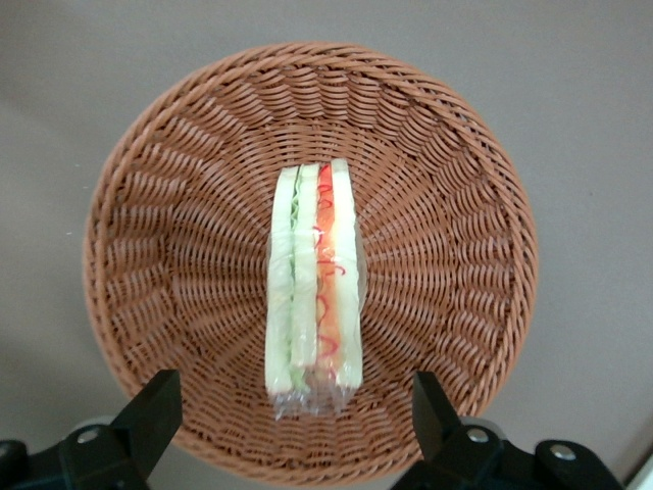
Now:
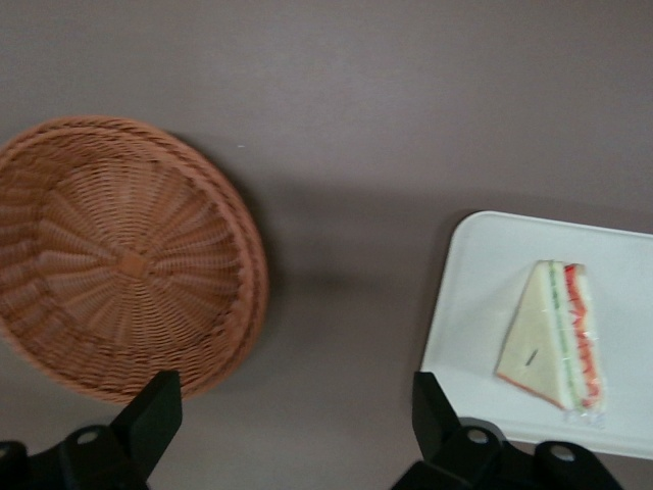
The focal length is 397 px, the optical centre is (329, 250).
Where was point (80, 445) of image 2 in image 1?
on the gripper
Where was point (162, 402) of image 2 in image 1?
on the gripper
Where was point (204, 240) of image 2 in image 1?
[418, 278]
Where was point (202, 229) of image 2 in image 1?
[423, 263]
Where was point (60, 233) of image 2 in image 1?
[229, 189]
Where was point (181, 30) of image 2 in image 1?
[515, 22]
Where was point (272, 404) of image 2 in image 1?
out of view
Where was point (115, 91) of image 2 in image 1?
[397, 52]
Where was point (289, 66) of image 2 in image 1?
[615, 121]
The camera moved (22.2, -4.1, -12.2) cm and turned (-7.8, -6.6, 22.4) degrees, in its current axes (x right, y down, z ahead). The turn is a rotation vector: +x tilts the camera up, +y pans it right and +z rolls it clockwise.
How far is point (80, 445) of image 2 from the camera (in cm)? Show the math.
Match in image 1: it moves with the camera, so can't triangulate
Depth ≈ 10.0 cm
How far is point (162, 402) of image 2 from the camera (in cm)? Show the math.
Match in image 1: it moves with the camera, so can't triangulate
Depth ≈ 13.3 cm
